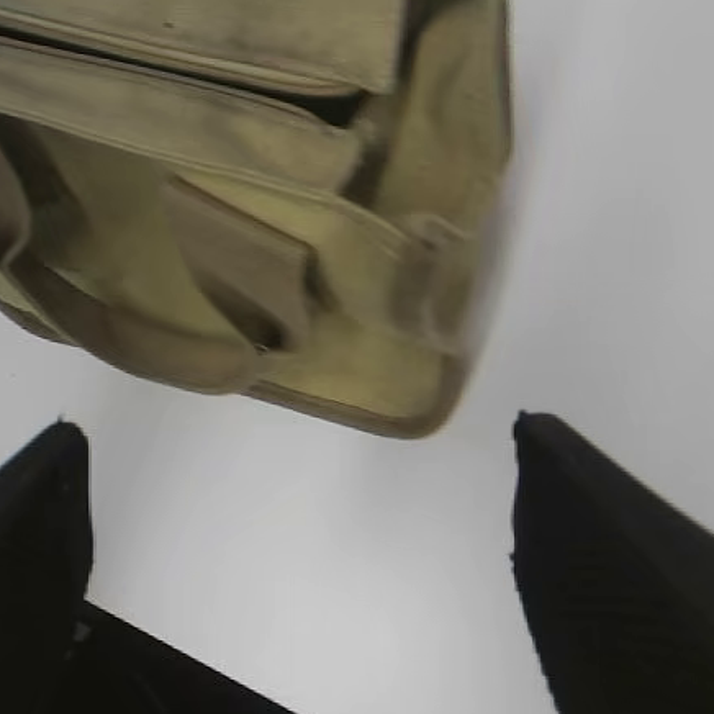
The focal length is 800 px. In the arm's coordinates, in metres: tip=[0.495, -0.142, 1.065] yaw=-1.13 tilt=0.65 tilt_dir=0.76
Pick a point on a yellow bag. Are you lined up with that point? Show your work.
Yellow bag: at (194, 198)
Going straight down, the gripper lands at: (425, 471)
Error right in the image ≈ -0.060 m
Error up in the image ≈ 0.088 m
Image right, in the arm's axes = (cos(yaw), sin(yaw)) = (cos(-1.13), sin(-1.13)) = (0.427, -0.904)
Image up, in the arm's axes = (-sin(yaw), cos(yaw)) = (0.904, 0.427)
Move = error right × image right + error up × image up = -0.060 × (0.427, -0.904) + 0.088 × (0.904, 0.427) = (0.054, 0.092) m
New position = tip + move = (0.495, -0.142) + (0.054, 0.092) = (0.549, -0.050) m
Length of the move = √(0.054² + 0.092²) = 0.107 m
Lined up (within 0.02 m)? 0.107 ≥ 0.02, so no
